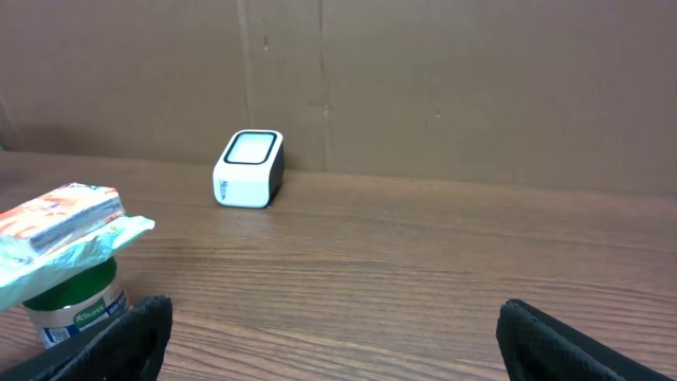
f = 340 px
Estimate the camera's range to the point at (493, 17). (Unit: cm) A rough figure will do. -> 49 centimetres
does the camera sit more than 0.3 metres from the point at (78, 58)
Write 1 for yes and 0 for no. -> 1
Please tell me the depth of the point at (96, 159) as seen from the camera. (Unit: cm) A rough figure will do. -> 75 centimetres
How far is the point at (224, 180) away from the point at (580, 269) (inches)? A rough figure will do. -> 19 inches
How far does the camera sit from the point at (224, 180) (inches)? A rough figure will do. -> 20 inches
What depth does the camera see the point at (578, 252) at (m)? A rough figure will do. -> 0.41 metres
